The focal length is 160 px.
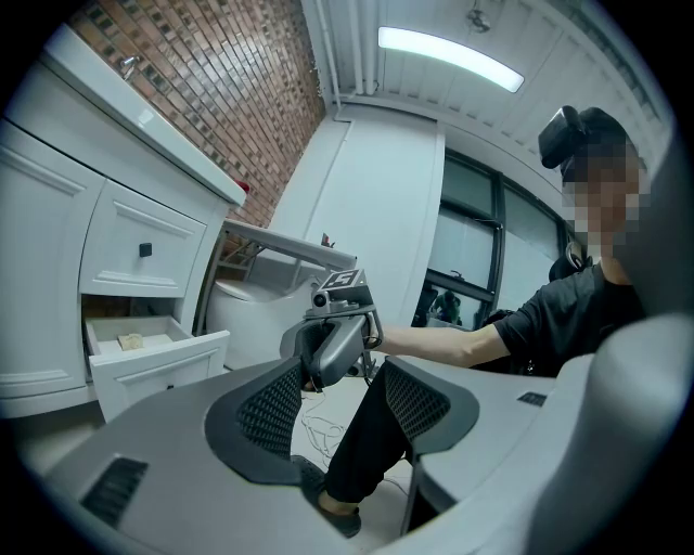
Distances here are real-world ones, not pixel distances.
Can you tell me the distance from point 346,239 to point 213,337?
1.082 m

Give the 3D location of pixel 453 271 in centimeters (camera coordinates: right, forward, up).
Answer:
(113.9, 153.9, 3.9)

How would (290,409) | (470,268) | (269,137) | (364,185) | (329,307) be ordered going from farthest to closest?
(470,268) → (364,185) → (269,137) → (329,307) → (290,409)

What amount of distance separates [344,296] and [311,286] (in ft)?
1.808

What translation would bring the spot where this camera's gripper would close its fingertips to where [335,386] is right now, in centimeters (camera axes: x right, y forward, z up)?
(-6.7, 74.8, -60.8)

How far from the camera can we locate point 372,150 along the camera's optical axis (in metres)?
1.302

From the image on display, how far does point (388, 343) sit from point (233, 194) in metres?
0.535

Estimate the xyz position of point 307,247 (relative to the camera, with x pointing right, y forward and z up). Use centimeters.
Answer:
(-15.4, 64.1, 11.1)

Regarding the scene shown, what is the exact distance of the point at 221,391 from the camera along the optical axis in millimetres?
54

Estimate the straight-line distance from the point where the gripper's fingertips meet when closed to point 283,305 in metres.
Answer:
0.641

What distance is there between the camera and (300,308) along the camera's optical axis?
710 mm

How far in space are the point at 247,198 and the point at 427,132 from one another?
1.849 meters

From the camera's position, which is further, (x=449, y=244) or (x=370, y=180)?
(x=449, y=244)

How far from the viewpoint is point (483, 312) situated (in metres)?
1.451

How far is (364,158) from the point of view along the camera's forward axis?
4.250 ft

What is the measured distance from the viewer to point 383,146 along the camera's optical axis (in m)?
1.300

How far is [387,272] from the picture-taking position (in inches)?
46.07

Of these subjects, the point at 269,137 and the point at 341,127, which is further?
the point at 341,127

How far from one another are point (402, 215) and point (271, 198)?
3.533 feet

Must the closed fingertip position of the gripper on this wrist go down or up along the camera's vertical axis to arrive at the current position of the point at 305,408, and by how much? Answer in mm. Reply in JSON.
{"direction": "down", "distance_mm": 546}

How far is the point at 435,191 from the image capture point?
1216 mm

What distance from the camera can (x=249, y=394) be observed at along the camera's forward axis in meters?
0.058

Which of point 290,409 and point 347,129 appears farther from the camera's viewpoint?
point 347,129

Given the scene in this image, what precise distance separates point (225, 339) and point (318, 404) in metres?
0.630

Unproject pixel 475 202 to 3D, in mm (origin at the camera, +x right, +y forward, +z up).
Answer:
(1624, 1628, 917)

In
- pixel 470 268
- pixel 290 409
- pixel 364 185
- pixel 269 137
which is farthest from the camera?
pixel 470 268

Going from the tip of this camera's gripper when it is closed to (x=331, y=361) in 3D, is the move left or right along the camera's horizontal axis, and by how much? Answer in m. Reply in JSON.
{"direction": "left", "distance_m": 0.019}
